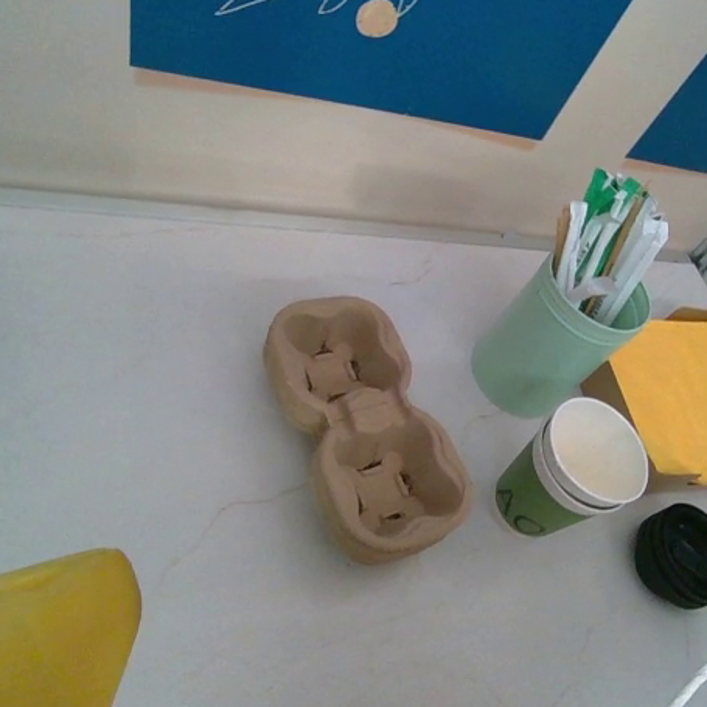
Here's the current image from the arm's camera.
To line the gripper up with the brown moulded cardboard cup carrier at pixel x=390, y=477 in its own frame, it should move 1.4 in left and 9.0 in down.
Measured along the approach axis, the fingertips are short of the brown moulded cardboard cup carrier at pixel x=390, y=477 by 12.8 in.
